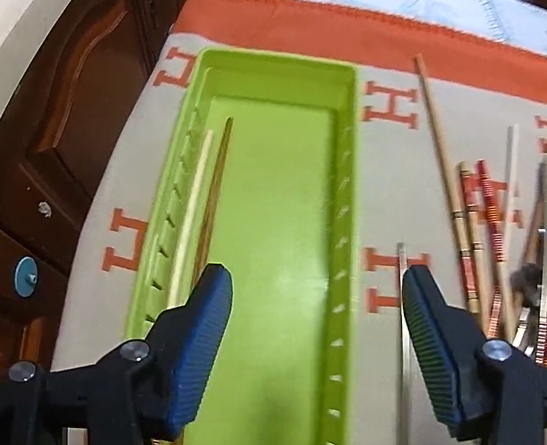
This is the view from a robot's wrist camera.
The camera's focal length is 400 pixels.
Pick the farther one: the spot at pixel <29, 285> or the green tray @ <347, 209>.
spot at pixel <29, 285>

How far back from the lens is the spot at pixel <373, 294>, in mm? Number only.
256

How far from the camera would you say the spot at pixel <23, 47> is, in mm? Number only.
232

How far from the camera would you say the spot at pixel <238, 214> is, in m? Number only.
0.271

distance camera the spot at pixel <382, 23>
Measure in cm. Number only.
35.5

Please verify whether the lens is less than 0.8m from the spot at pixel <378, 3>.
Yes.

